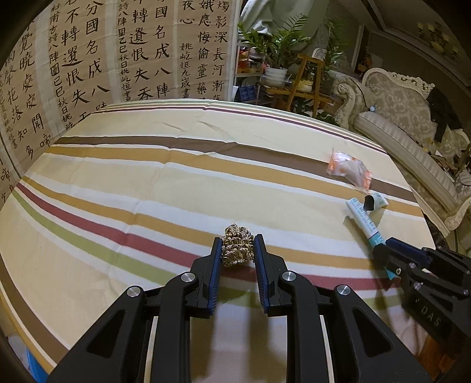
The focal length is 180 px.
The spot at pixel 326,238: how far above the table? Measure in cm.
0.0 cm

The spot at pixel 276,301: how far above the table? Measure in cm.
5.4 cm

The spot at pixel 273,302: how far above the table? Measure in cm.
5.4 cm

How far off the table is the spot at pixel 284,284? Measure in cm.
5.3 cm

